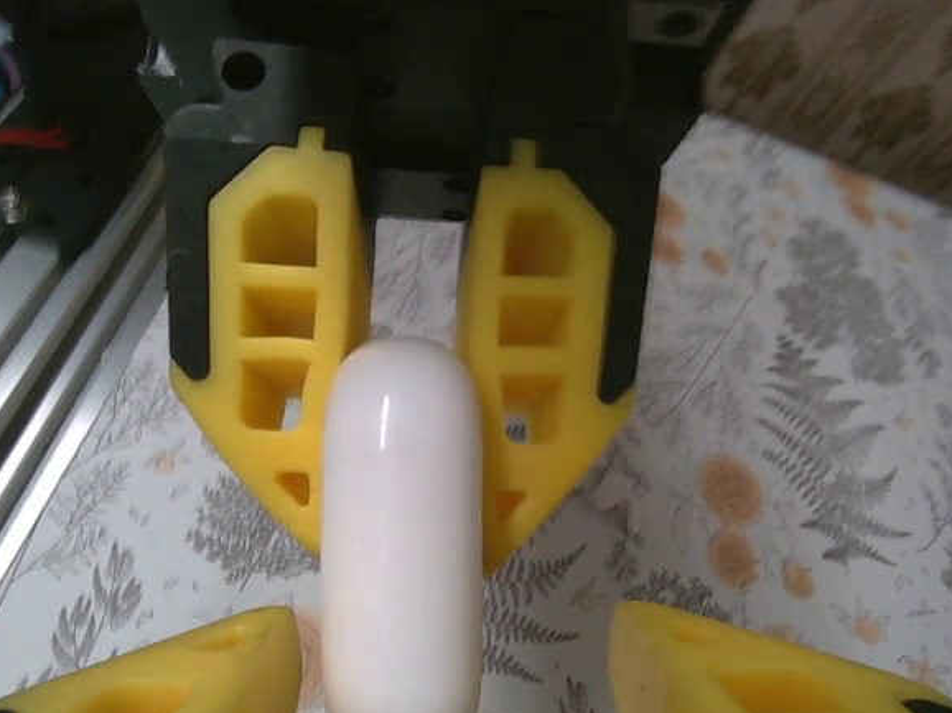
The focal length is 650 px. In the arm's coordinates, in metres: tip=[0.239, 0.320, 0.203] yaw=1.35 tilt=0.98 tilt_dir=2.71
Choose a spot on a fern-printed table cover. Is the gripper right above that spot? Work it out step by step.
Fern-printed table cover: at (781, 491)
Going straight down, the gripper lands at: (456, 636)
Gap right in the image ≈ 0.256 m
Gap up in the image ≈ 0.112 m
Image right, in the arm's axes = (cos(yaw), sin(yaw)) = (cos(1.35), sin(1.35)) = (0.219, 0.976)
Image up, in the arm's axes = (-sin(yaw), cos(yaw)) = (-0.976, 0.219)
Move = gap right * image right + gap up * image up = 0.256 * (0.219, 0.976) + 0.112 * (-0.976, 0.219) = (-0.053, 0.274) m
Target = tip + move = (0.239, 0.320) + (-0.053, 0.274) = (0.186, 0.594) m
Distance to move = sqrt((-0.053)^2 + 0.274^2) = 0.279 m
Lined up (within 0.02 m)? 0.279 >= 0.02, so no
